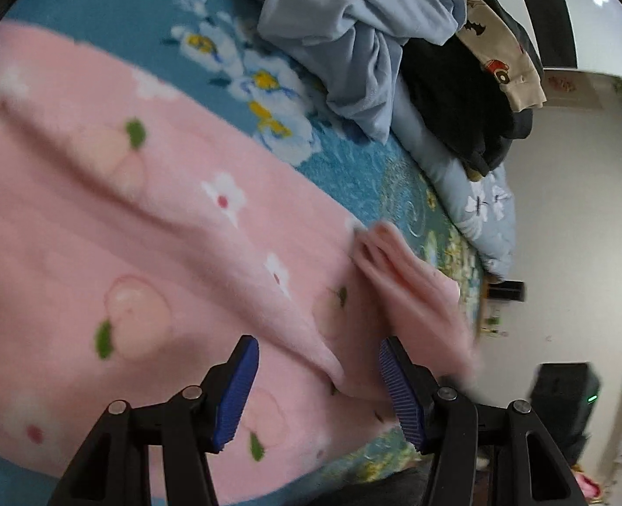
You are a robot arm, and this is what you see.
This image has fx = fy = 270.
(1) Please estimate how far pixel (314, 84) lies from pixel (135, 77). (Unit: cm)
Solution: Measured in 3D, the distance from pixel (314, 84) to pixel (135, 77) is 16.9 cm.
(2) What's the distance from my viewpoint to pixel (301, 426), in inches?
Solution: The depth of pixel (301, 426) is 6.7 in.
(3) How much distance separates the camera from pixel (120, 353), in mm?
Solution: Along the camera's viewing axis, pixel (120, 353) is 100 mm out.
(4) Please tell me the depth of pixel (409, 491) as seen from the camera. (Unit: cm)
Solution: From the lens, pixel (409, 491) is about 20.2 cm away.
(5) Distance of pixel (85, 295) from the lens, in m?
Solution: Pixel (85, 295) sits 0.090 m from the camera.
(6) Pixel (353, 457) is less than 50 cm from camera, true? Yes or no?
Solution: Yes
